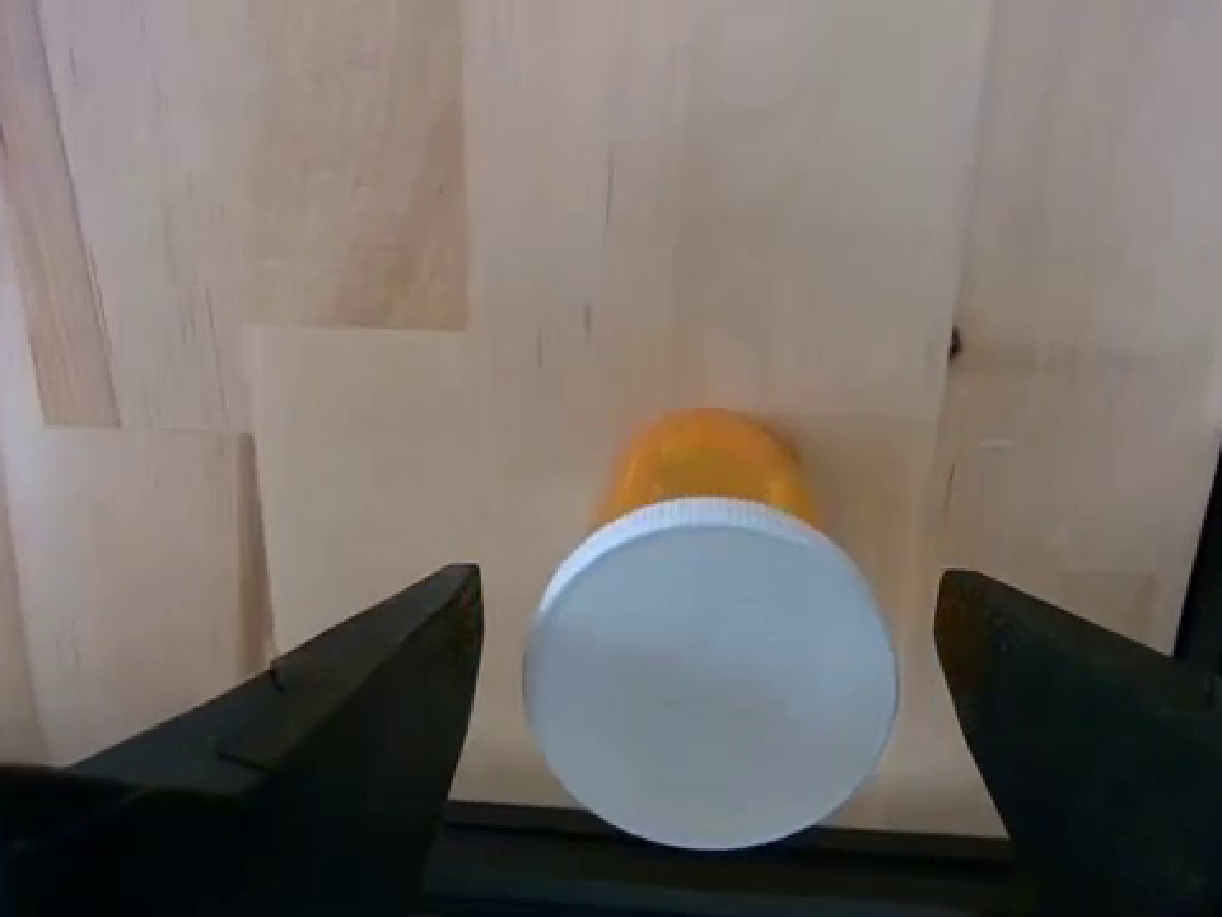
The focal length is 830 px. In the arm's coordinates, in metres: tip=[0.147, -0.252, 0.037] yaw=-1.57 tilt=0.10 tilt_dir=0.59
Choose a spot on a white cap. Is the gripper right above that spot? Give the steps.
White cap: at (711, 658)
Spot straight below the gripper: (727, 608)
Gap right in the picture ≈ -0.003 m
Gap up in the picture ≈ 0.003 m
Picture right, in the arm's axes = (cos(yaw), sin(yaw)) = (cos(-1.57), sin(-1.57)) = (0.001, -1.000)
Picture up, in the arm's axes = (-sin(yaw), cos(yaw)) = (1.000, 0.001)
Move = gap right × picture right + gap up × picture up = -0.003 × (0.001, -1.000) + 0.003 × (1.000, 0.001) = (0.003, 0.003) m
Goal = tip + move = (0.147, -0.252) + (0.003, 0.003) = (0.150, -0.249) m
Distance to move = √(0.003² + 0.003²) = 0.004 m
Lined up (within 0.02 m)? 0.004 < 0.02, so yes
